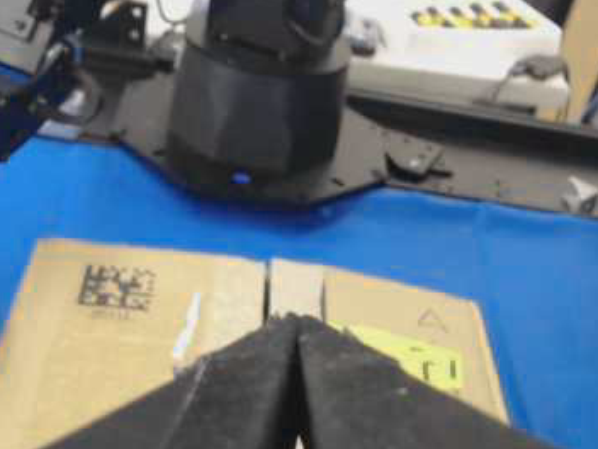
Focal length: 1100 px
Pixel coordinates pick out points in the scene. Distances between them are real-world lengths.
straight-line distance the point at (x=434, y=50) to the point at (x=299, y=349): 107.8 cm
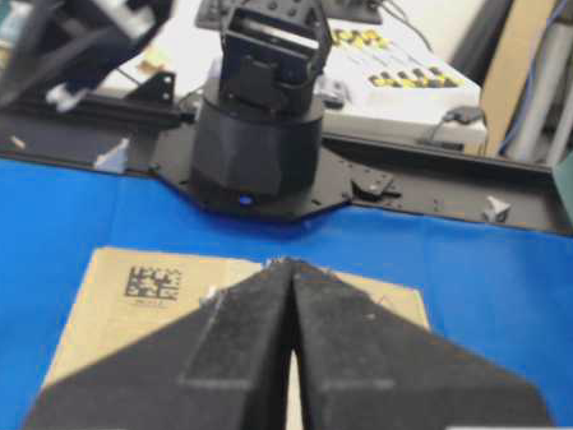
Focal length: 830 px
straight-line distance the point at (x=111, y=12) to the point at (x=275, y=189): 33.4 cm
